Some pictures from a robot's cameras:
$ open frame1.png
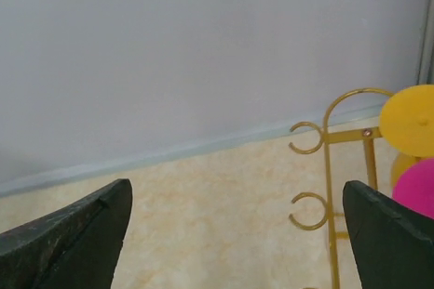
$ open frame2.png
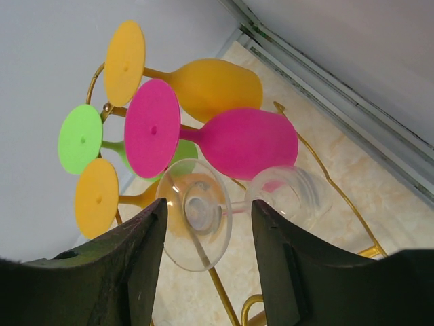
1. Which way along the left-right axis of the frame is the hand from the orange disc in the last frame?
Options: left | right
right
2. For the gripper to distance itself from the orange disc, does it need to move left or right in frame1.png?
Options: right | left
left
